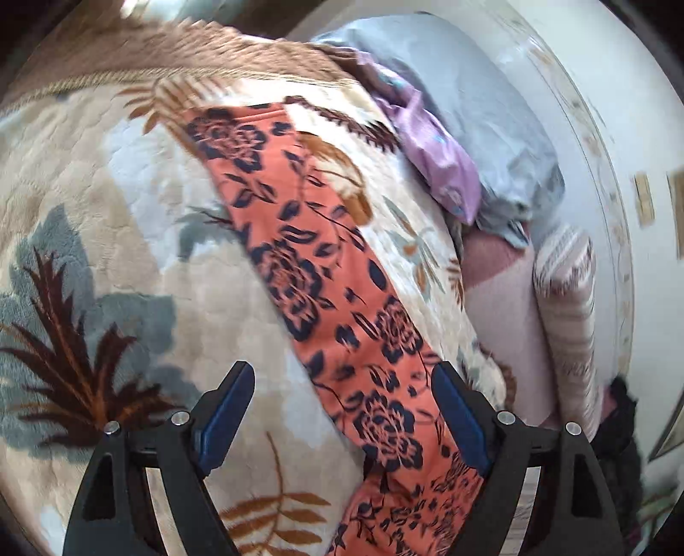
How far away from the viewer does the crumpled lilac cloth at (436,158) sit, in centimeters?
35.0 centimeters.
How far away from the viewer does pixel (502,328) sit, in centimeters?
52.9 centimeters.
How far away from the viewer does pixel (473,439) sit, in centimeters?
6.6 centimeters.
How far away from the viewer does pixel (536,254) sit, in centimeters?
52.3 centimeters.
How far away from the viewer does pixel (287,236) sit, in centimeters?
19.5 centimeters.
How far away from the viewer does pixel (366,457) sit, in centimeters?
19.7 centimeters.
